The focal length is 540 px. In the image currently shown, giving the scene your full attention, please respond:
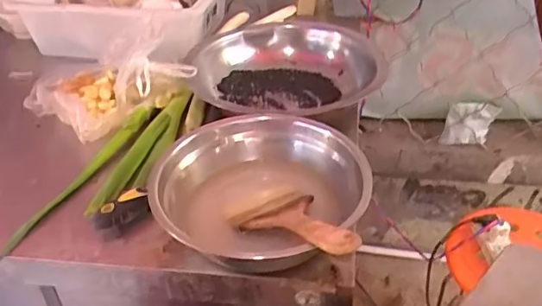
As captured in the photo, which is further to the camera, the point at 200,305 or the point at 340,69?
the point at 340,69

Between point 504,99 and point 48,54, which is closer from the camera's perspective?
point 48,54

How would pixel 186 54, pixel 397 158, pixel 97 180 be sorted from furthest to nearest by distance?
1. pixel 397 158
2. pixel 186 54
3. pixel 97 180

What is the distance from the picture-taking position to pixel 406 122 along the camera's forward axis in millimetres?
1344

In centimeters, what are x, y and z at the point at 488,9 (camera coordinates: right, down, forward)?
(45.0, -29.6, 110.8)

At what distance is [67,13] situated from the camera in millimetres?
904

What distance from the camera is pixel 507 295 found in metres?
0.662

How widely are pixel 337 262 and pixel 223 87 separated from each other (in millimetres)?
408

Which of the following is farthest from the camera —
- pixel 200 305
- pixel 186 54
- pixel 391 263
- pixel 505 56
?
pixel 391 263

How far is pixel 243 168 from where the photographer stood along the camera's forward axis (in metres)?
0.655

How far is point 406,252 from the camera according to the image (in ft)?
5.230

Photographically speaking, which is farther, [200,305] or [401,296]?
[401,296]

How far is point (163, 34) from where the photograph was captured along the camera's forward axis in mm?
769

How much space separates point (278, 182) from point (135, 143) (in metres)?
0.224

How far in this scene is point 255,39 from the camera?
911 millimetres

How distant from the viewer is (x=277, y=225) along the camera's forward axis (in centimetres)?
55.4

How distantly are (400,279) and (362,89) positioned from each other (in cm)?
92.1

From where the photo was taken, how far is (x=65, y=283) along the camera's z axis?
1.964 feet

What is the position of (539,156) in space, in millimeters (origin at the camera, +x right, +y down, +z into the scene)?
(640, 9, 1279)

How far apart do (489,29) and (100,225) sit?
3.000 feet

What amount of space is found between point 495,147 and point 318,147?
85.7cm

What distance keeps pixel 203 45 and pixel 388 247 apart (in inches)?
38.50

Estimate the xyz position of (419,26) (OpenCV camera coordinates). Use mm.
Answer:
(325, -277, 1178)
